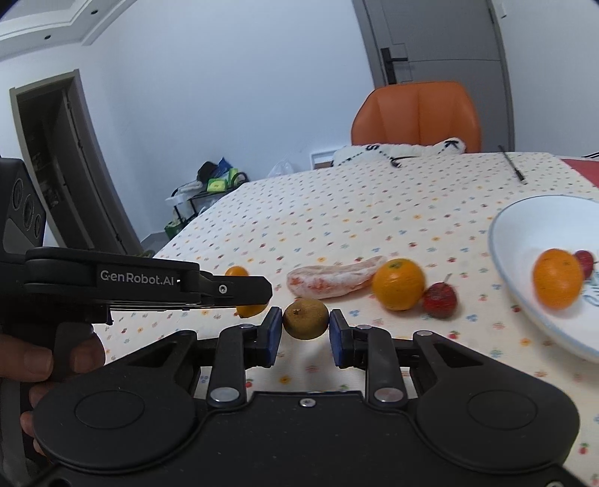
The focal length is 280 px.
camera distance: the brown fruit at (305, 318) less than the point at (273, 92)? Reply YES or NO.
Answer: YES.
camera distance: the point at (498, 129) less than the white bowl at (524, 229)? Reply YES or NO.
Answer: NO.
camera distance: the point at (173, 100) less than the point at (467, 120)? Reply YES or NO.
Answer: NO.
